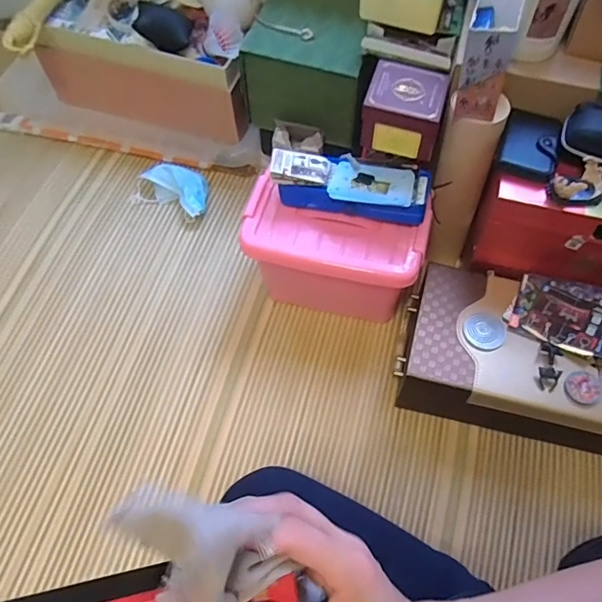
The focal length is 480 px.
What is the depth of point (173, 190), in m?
0.837
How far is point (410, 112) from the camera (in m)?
0.624
